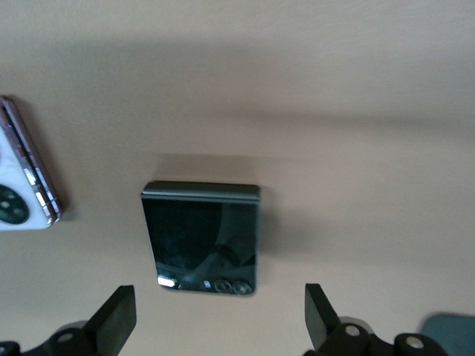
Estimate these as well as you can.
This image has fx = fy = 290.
Is the small squarish black phone positioned within 10 mm of the gripper's forward line of sight? Reply YES or NO. NO
Horizontally speaking, does the lilac-white phone at (23, 186) need to move left or right to be in the middle of the image? right
With a forward move of 30 mm, do the fingertips end up beyond where they'd be level with the small squarish black phone at (202, 237)? Reply YES or NO. YES
